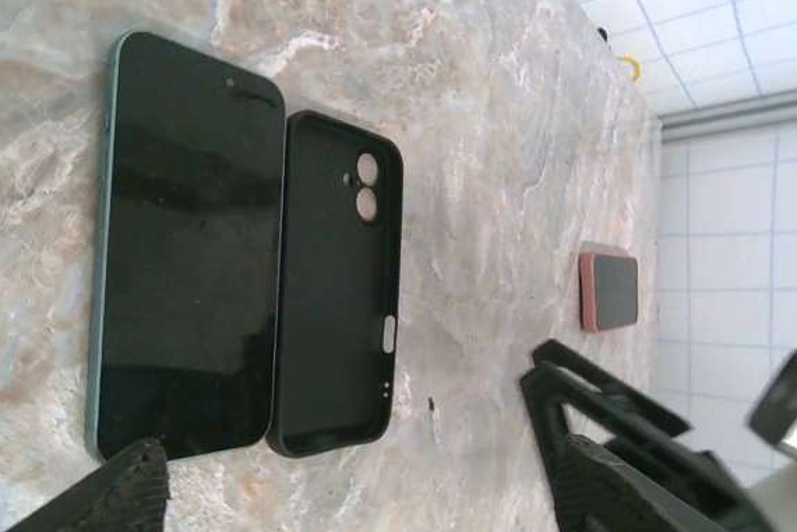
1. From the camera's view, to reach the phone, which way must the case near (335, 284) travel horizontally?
left
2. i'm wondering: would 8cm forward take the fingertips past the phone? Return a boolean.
false
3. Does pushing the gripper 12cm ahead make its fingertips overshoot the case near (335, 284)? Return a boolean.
false
